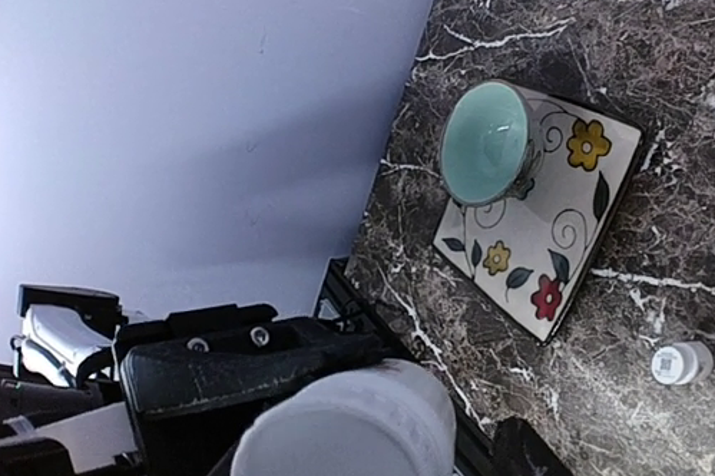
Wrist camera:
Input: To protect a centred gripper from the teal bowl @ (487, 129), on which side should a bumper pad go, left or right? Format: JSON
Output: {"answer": "right"}
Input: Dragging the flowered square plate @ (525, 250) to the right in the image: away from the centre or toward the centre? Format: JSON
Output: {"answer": "away from the centre"}
